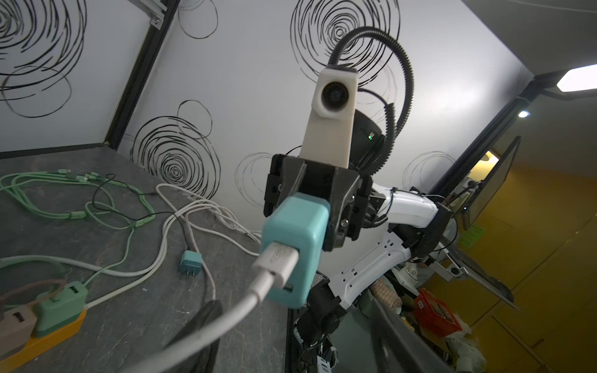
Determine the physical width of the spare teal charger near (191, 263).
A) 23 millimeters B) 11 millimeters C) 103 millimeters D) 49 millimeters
D) 49 millimeters
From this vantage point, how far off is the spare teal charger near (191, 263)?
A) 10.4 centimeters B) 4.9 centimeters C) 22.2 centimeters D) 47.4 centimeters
D) 47.4 centimeters
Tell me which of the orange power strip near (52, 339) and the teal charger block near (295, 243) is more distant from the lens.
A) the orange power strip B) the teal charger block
A) the orange power strip
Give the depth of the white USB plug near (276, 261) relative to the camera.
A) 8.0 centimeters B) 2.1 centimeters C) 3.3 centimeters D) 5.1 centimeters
A) 8.0 centimeters
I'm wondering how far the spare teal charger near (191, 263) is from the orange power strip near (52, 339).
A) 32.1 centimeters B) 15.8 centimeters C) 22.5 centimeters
C) 22.5 centimeters
